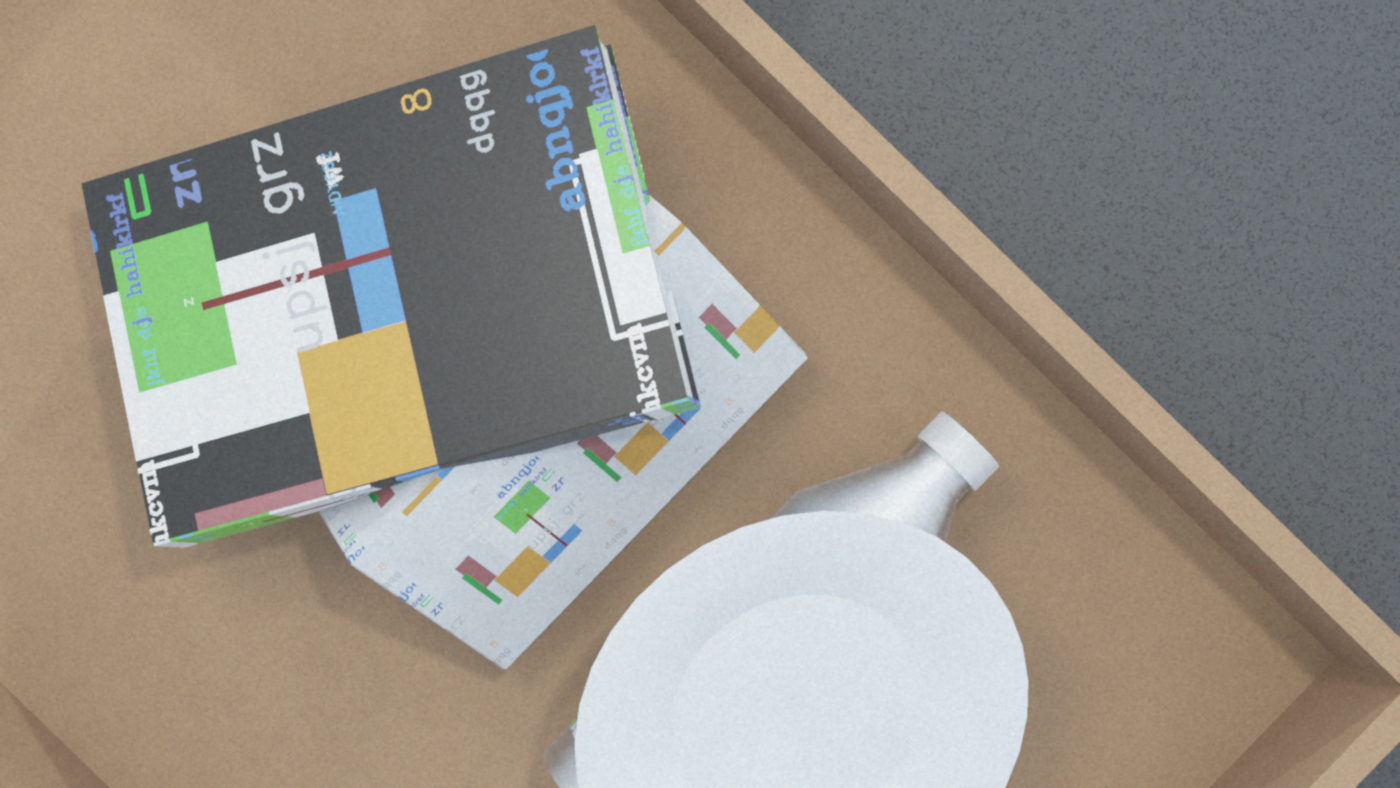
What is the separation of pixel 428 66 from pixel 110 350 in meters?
0.170

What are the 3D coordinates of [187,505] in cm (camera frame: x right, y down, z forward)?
(-18.3, 4.0, 64.9)

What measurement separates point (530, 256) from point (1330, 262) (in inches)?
12.73

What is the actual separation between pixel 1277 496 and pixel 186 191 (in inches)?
17.23

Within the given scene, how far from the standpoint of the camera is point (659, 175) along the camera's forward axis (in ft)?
2.369

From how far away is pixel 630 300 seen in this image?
0.626 metres

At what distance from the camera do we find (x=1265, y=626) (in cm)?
72.3

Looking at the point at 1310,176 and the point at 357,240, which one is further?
the point at 1310,176

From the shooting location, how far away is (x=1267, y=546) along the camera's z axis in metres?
0.651

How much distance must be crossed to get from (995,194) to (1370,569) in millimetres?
212

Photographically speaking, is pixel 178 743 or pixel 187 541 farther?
pixel 178 743

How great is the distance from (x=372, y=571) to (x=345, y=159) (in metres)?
0.148

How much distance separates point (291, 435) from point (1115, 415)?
297 mm

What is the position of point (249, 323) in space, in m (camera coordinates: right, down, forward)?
(-0.162, -0.025, 0.652)

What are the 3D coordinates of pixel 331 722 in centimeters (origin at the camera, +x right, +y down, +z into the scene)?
(-14.7, 13.1, 72.4)

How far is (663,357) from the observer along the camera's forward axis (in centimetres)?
62.2

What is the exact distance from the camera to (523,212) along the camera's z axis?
637 mm

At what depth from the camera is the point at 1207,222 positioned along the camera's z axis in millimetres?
725

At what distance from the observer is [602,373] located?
626mm

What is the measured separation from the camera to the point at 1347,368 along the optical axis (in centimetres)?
72.5

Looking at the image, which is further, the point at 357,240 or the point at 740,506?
the point at 740,506
